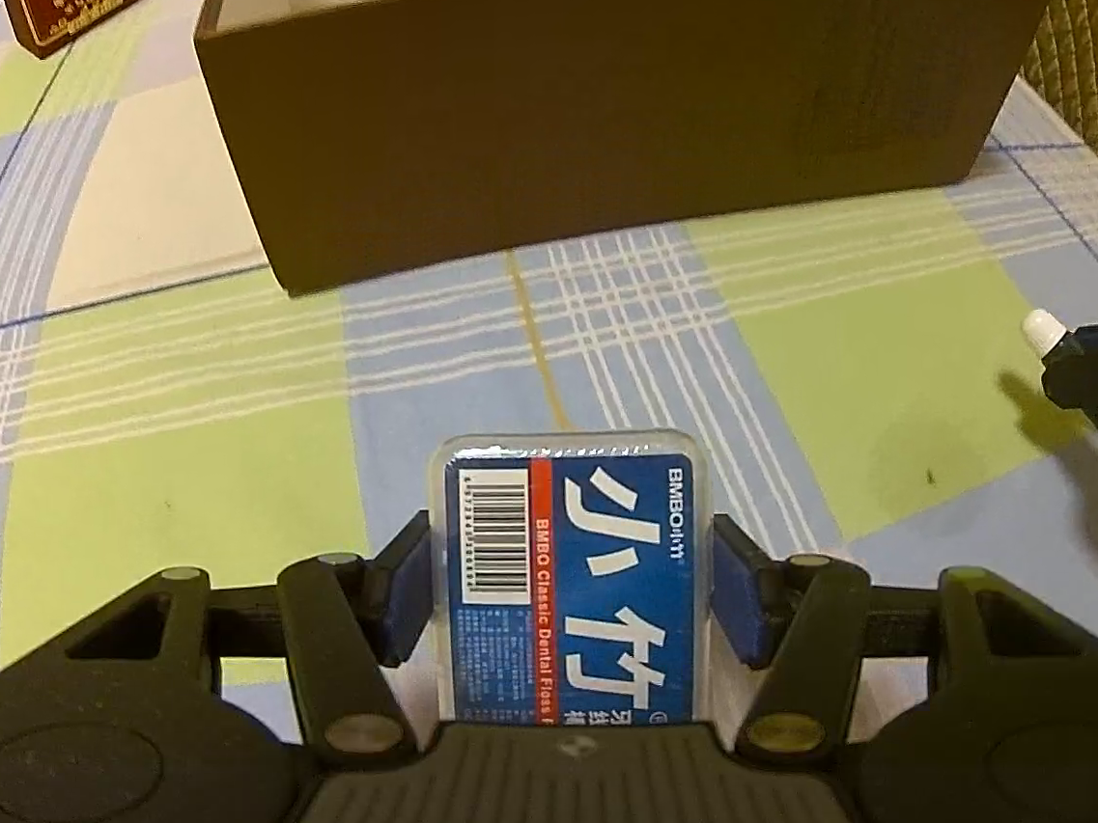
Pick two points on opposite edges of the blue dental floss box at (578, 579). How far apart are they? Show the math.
True span ≈ 5.0 cm
Edge pixels: (441, 579), (707, 579)
Span in pixels = 707 - 441 = 266 px
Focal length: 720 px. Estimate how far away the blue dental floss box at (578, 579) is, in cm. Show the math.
Depth = focal length · true span / span in pixels = 720 · 5.0 / 266 = 13.5 cm
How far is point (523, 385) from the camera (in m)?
0.25
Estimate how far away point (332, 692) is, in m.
0.07
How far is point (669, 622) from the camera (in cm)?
12.7
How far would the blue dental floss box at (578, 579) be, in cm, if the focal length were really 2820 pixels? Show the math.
Depth = focal length · true span / span in pixels = 2820 · 5.0 / 266 = 53.0 cm
